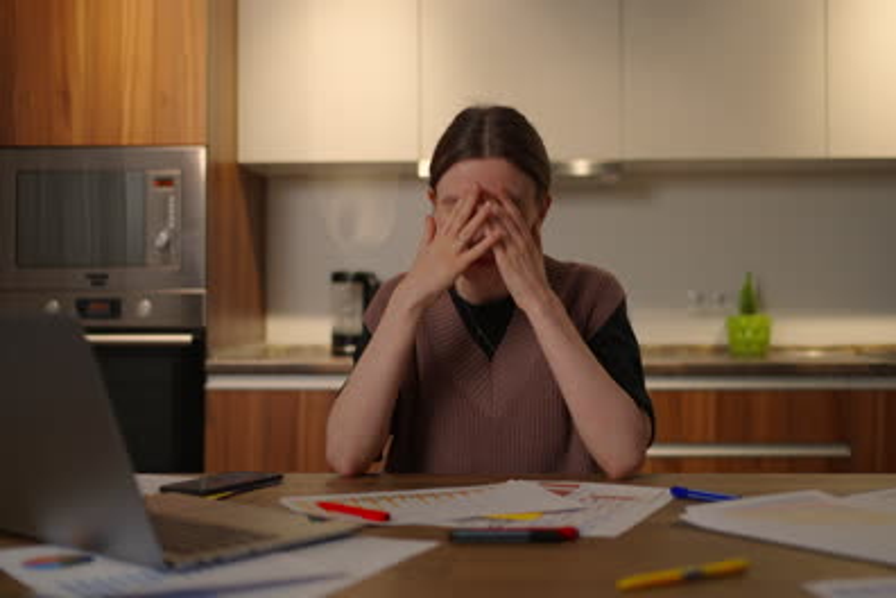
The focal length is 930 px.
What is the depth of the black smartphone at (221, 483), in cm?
113.6
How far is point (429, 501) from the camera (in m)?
1.021
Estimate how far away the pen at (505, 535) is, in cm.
85.2
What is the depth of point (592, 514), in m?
1.003
